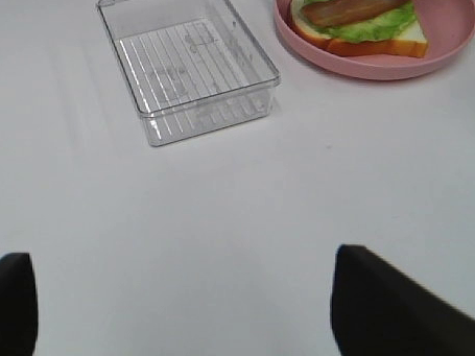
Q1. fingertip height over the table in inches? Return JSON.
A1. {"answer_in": 9.7}

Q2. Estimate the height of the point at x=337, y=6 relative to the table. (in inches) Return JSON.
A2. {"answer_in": 1.4}

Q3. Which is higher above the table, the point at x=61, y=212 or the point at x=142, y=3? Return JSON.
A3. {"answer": "point at x=142, y=3"}

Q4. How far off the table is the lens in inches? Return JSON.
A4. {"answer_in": 14.1}

